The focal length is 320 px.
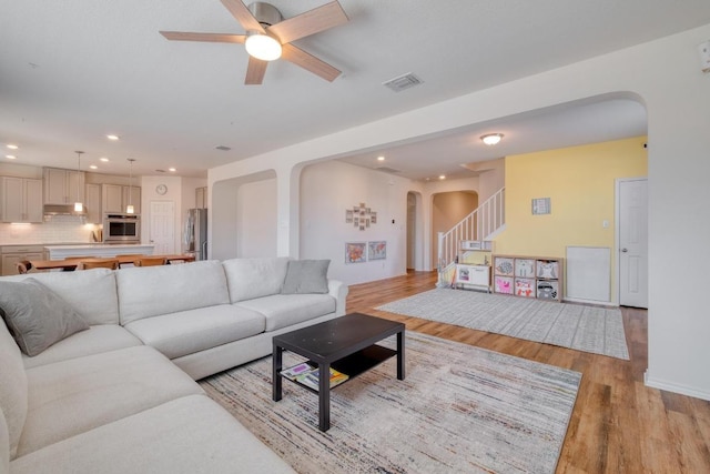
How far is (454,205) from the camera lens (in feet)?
34.3

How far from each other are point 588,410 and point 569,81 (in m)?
2.63

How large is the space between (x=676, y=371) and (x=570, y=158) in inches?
158

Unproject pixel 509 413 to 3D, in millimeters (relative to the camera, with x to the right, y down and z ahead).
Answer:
(1006, 1147, 2057)

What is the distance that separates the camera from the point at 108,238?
295 inches

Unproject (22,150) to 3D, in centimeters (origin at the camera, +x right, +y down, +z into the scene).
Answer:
(-591, -154, 562)

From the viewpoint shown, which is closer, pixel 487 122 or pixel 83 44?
pixel 83 44

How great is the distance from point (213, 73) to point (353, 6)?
1.59m

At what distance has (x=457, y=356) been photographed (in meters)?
2.94

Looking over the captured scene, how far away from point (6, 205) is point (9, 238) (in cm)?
75

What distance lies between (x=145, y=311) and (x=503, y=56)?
360 cm

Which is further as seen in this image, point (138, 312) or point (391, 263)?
point (391, 263)

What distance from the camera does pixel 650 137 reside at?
2424 mm

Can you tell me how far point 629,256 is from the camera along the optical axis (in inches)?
194

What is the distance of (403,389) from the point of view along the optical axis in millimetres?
2350

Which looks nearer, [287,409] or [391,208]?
[287,409]

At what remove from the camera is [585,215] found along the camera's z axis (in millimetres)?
5254

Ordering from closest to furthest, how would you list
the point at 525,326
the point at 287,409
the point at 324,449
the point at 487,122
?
the point at 324,449 → the point at 287,409 → the point at 487,122 → the point at 525,326

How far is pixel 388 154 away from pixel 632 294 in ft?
14.8

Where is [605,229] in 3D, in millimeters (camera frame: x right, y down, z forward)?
(4025, -125, 5090)

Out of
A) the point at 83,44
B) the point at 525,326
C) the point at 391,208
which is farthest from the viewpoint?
the point at 391,208

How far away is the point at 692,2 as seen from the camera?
2.02m

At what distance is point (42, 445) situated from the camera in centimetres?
108
